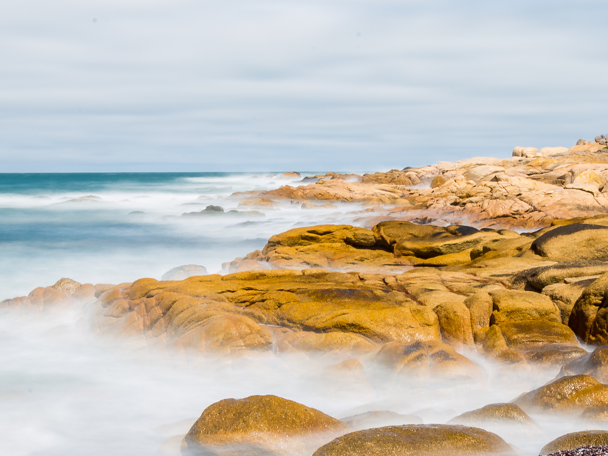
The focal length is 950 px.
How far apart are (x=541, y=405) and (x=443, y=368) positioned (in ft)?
7.99

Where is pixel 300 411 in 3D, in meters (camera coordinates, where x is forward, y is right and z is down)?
(10.41, -0.04, 2.00)

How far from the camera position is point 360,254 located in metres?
23.5

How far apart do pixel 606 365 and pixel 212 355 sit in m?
5.96

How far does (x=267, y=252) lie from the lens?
24.6m

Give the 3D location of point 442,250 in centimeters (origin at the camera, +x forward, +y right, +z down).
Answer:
(2169, 312, 52)

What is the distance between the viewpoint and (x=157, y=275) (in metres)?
29.8

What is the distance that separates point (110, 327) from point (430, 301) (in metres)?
6.09

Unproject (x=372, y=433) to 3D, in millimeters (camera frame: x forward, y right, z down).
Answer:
(9094, 643, 1950)

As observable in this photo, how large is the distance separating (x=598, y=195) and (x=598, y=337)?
19693mm

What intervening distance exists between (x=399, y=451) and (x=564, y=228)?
477 inches

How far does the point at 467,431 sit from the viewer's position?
30.2ft

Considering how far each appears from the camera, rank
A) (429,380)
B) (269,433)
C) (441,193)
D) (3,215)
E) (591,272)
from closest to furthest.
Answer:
1. (269,433)
2. (429,380)
3. (591,272)
4. (441,193)
5. (3,215)

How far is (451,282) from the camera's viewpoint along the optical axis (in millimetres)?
16946

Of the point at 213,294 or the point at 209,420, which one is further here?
the point at 213,294

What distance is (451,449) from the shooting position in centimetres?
893

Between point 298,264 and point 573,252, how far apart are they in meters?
7.06

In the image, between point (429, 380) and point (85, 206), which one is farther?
point (85, 206)

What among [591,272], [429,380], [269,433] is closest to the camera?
[269,433]

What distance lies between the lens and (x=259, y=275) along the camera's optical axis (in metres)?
18.5

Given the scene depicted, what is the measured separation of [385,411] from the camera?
11290 millimetres

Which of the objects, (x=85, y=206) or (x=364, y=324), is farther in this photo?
(x=85, y=206)

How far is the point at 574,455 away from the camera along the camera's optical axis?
7.90 meters
